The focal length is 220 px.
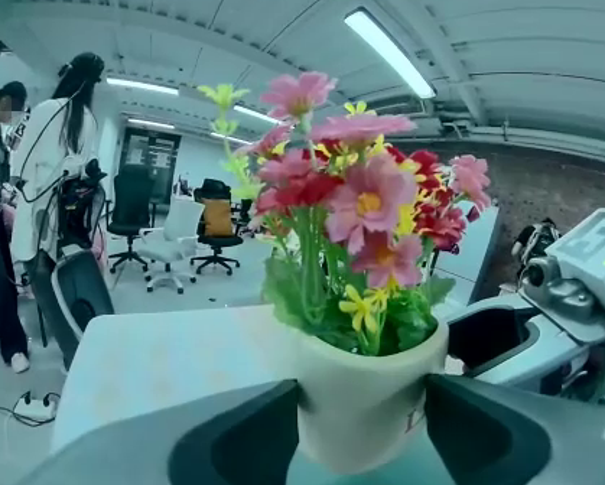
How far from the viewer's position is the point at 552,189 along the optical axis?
1528 millimetres

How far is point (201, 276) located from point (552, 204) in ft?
14.180

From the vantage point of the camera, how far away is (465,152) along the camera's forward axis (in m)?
2.517

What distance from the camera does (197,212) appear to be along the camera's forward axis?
2336mm

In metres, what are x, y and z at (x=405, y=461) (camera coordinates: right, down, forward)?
(0.092, 0.225, 0.140)

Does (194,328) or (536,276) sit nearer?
(536,276)

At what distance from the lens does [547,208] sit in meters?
1.570

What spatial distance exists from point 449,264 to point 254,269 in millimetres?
2637

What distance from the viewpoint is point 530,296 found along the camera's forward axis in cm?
11.3

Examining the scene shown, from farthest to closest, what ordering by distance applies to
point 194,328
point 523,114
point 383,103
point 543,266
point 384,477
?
point 383,103 → point 523,114 → point 194,328 → point 384,477 → point 543,266

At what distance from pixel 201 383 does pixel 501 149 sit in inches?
141.84

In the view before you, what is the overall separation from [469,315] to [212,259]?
3.076 meters

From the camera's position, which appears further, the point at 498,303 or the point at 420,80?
the point at 420,80

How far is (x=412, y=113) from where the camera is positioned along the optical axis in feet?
8.456

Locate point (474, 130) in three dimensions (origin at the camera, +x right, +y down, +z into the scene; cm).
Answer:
(207.1, -154.4, 212.4)

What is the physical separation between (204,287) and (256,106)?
4017mm

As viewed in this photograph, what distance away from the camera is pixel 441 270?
217.5 centimetres

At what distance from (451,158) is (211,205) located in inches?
134.99

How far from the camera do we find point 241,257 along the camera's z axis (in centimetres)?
365.7

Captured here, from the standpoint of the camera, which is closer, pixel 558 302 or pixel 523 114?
pixel 558 302

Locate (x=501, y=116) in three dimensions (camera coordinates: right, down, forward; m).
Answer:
(2.507, -1.861, 1.996)

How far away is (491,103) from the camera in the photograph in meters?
1.898

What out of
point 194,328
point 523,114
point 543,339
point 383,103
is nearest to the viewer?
point 543,339
